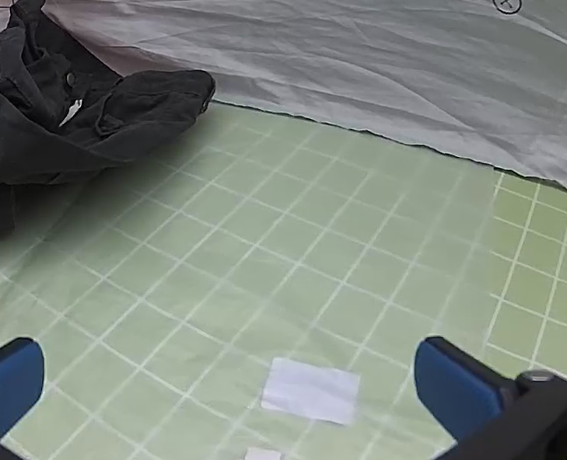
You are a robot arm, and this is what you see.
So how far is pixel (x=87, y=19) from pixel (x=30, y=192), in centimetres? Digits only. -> 22.6
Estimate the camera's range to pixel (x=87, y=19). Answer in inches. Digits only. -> 22.6
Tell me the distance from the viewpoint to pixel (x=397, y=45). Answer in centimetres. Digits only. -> 53.8
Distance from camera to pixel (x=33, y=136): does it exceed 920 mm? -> no
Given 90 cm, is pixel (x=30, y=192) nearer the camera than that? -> yes
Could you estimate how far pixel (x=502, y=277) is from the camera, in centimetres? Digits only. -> 41.6
